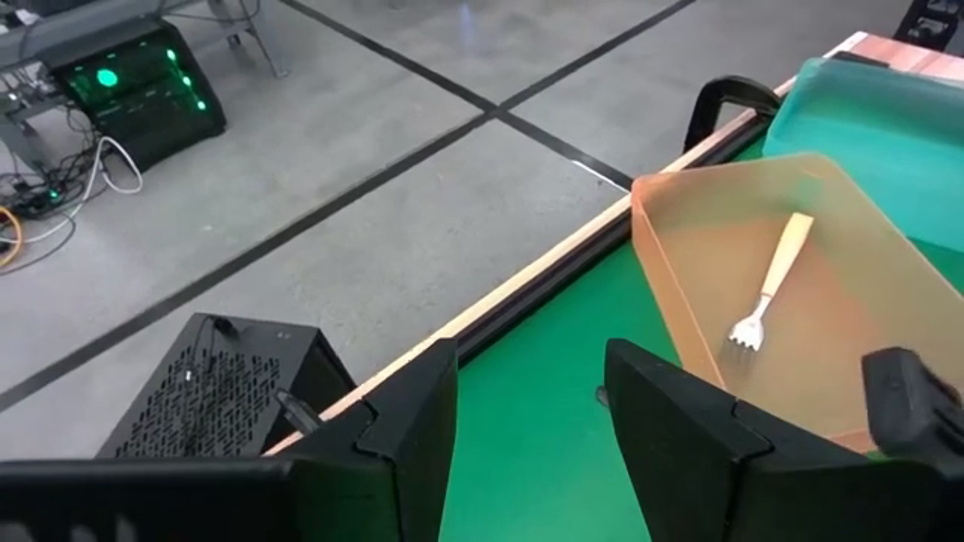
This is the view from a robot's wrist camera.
The remaining forward travel before the fingers are even with the cream-handled fork at pixel x=747, y=330 is 26.9 centimeters.
Relative to the end effector, the cream-handled fork at pixel x=747, y=330 falls on the right.
